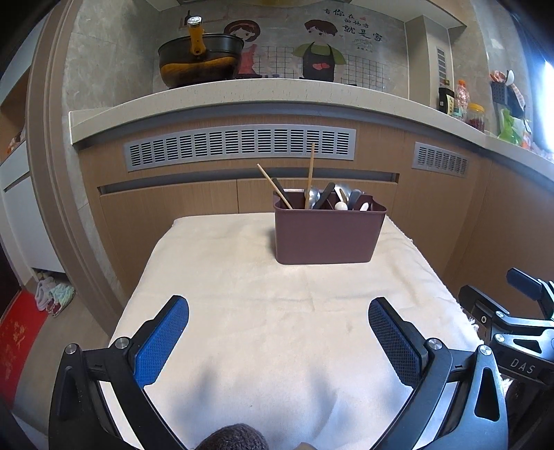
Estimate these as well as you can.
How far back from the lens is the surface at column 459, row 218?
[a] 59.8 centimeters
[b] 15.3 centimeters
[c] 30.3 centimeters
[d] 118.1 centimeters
a
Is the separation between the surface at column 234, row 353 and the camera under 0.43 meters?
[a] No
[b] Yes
b
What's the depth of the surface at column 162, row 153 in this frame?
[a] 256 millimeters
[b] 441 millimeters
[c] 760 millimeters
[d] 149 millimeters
b
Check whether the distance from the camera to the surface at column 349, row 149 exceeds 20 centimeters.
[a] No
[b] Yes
b
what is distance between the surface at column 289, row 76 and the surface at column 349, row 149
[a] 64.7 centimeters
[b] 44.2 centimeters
a
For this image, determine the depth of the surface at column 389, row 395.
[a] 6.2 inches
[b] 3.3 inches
a
